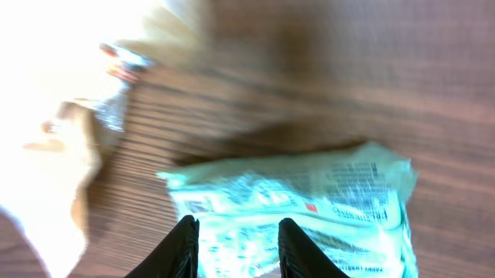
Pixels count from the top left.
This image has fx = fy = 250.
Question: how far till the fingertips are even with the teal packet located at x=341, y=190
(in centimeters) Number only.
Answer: 1.5

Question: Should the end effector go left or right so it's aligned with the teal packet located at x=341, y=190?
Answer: right

